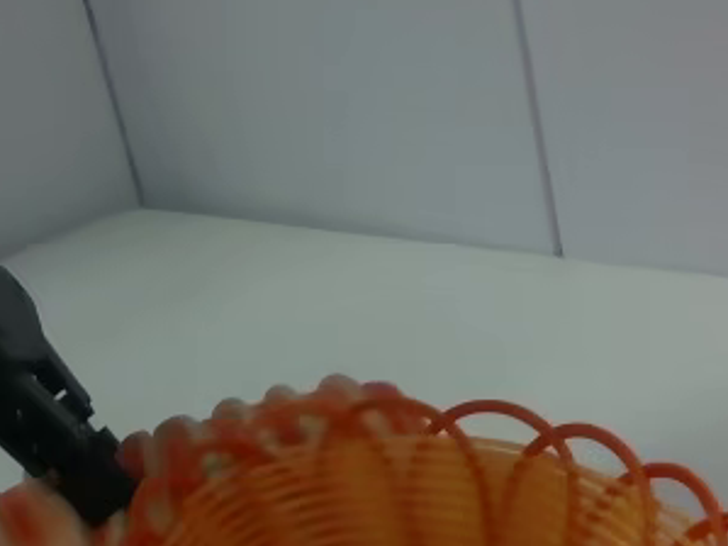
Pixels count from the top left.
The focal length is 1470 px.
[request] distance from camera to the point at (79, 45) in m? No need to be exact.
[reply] 1.01m
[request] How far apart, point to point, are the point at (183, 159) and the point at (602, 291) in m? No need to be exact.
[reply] 0.39m
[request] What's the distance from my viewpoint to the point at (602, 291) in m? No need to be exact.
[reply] 0.66m
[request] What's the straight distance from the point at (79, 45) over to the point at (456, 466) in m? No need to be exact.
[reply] 0.67m
